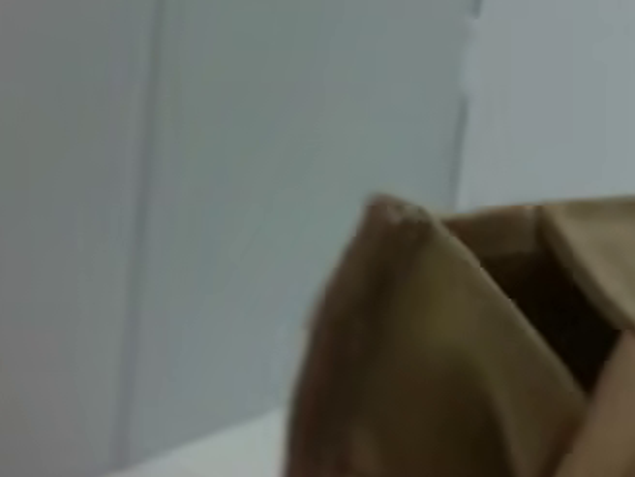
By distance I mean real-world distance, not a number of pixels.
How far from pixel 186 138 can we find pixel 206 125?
0.060ft

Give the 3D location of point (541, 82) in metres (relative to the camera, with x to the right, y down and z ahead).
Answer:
(0.164, -0.116, 0.897)

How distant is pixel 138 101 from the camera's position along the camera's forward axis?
1.914ft

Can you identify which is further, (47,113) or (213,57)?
(213,57)

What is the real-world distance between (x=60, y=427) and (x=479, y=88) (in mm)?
466

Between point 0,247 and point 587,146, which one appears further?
point 587,146

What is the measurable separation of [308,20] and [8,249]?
0.266m

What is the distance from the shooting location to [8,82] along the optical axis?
0.503 m

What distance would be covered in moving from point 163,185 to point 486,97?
0.374 meters

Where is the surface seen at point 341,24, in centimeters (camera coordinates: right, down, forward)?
(1.5, -13.5, 74.2)

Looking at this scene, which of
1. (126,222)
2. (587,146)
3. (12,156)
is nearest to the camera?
(12,156)

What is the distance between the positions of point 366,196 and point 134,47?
0.283 meters

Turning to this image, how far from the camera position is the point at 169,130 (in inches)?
24.03

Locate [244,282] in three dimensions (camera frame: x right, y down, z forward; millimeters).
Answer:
(-43, 26, 704)

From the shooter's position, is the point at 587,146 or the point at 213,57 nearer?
the point at 213,57

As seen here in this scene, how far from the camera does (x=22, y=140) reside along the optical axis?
51.8 centimetres

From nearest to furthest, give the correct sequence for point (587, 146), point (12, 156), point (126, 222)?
1. point (12, 156)
2. point (126, 222)
3. point (587, 146)

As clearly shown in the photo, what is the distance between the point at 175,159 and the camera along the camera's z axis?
2.035ft

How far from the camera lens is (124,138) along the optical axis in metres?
0.580

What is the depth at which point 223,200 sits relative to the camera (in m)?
0.667

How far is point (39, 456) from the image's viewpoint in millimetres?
572

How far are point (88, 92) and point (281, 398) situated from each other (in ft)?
0.952

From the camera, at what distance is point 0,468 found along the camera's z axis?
1.802ft
